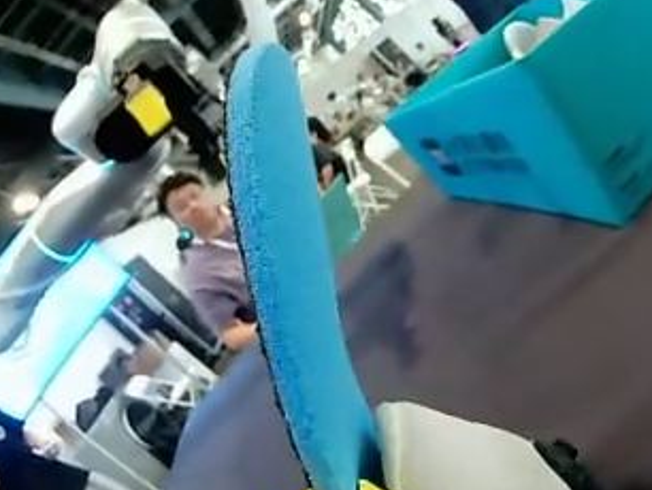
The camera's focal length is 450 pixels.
Prompt: Tell me the distance from the viewpoint to pixel (35, 454). Measure in centimeters. Round it.
Response: About 141cm from the camera.

Prompt: What distance separates pixel (69, 335) from the camera in centimeters? Round it.
Response: Roughly 202cm from the viewpoint.

Prompt: Roughly how far is pixel (35, 454) from pixel (333, 88) in the actual scene in centimeters? Round it.
Response: Approximately 683cm.

Prompt: What is the true 3D distance from pixel (482, 316) to pixel (160, 465) in centimeters? Round it.
Response: Around 340cm, point to point.

